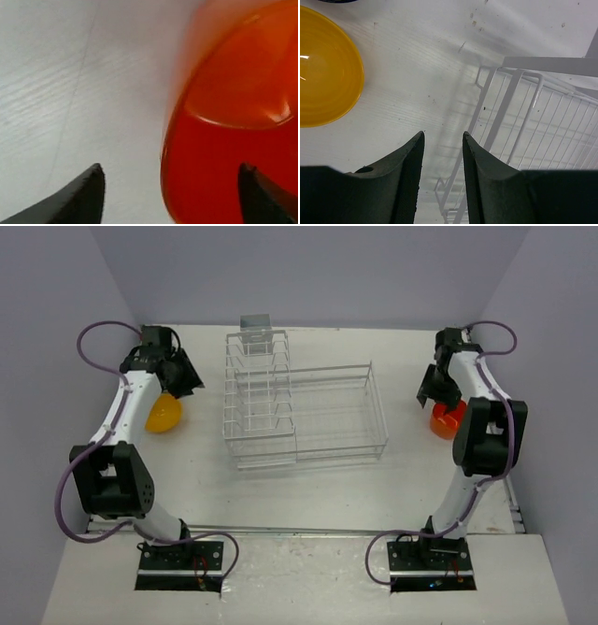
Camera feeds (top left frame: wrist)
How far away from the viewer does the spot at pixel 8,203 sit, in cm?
22.9 cm or so.

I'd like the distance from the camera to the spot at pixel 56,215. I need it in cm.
I'd say 9.4 cm.

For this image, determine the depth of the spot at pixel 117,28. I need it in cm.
Depth: 17.6 cm.

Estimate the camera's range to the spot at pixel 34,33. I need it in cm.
It's about 17.5 cm away.

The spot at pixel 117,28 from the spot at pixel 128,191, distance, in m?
About 0.104 m apart.

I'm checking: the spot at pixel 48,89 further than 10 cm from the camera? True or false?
true

